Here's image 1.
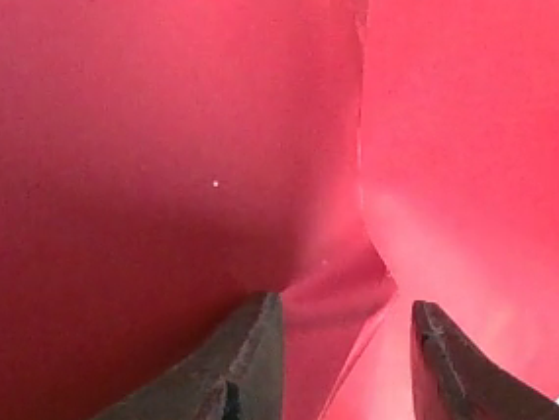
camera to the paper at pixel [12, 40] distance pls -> Roughly 12.6 cm from the viewpoint.
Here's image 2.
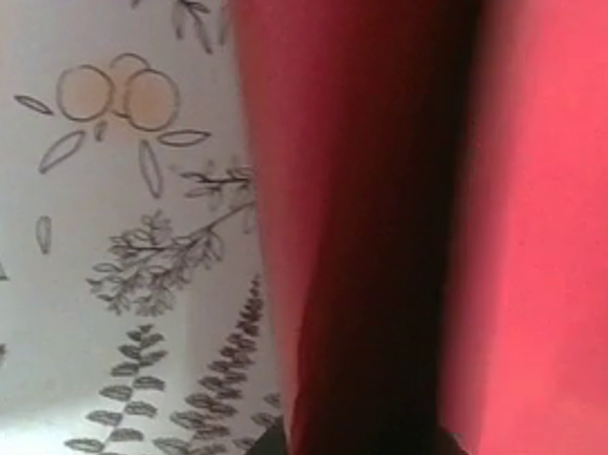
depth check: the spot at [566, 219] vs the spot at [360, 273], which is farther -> The spot at [566, 219], it's more distant.
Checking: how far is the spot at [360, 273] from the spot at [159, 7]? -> They're about 5.2 cm apart.
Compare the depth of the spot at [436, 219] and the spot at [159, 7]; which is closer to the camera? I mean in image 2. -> That's the spot at [159, 7].
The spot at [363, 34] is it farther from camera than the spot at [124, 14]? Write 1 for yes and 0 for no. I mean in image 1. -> 1
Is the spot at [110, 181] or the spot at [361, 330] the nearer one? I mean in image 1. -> The spot at [110, 181] is nearer.
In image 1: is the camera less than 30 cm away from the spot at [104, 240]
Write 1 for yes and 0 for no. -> 1
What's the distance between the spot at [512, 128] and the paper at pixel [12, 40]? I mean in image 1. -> Close to 12.1 cm.
